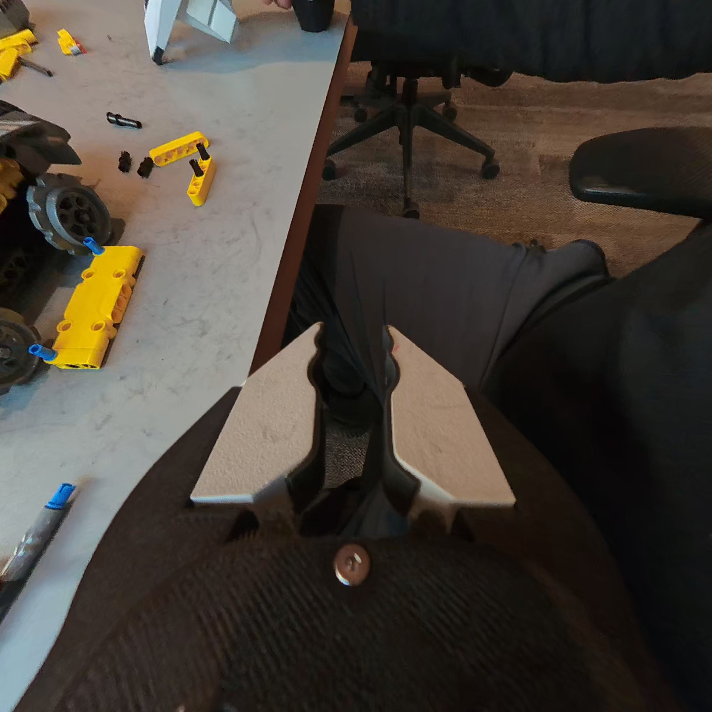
how far between the dark trouser leg at (424, 293) and the point at (446, 410)
[centimetres]
20.5 cm
how far between the point at (506, 146) and the point at (362, 338)
[centimetres]
143.1 cm
how far between the point at (672, 643) and the point at (709, 30)
[centimetres]
34.4 cm
